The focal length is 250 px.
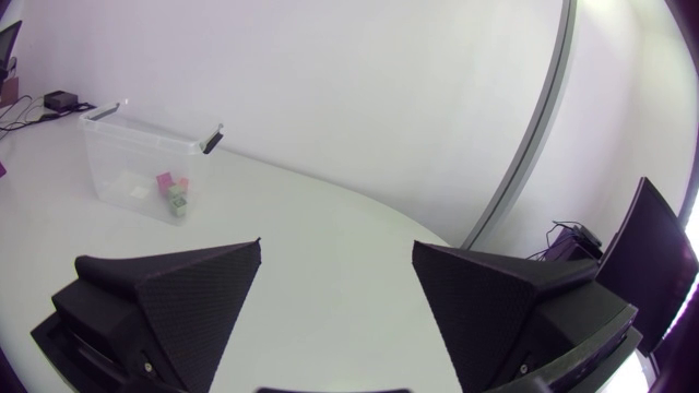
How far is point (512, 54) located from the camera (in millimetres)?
624

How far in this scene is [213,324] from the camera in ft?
0.21

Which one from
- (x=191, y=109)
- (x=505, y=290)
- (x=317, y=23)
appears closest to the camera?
(x=505, y=290)

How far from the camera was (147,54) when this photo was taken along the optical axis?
0.59 metres

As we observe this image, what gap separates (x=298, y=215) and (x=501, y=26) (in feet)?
2.93

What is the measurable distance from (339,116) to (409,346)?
2.054 feet

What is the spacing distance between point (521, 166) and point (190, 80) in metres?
1.03

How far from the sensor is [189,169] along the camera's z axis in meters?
0.34

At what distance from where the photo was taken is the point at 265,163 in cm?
78.7

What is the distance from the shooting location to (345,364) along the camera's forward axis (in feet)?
0.93

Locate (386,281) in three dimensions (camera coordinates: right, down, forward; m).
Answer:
(0.094, 0.197, 0.472)

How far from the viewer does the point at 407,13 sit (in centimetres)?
59.1

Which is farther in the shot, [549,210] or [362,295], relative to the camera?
[549,210]

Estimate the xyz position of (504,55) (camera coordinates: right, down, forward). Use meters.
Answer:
(0.563, -0.442, 0.629)

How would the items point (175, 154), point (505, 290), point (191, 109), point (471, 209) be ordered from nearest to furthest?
point (505, 290)
point (175, 154)
point (191, 109)
point (471, 209)

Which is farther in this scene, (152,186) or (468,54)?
(468,54)

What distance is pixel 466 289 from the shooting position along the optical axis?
0.210 ft

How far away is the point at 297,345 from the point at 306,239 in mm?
246

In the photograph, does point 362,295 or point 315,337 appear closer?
point 315,337

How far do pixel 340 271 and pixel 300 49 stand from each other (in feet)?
1.96

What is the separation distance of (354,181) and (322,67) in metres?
0.38

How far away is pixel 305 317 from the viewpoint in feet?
1.11

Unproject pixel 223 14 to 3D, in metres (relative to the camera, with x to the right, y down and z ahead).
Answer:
(-0.356, -0.518, 0.569)
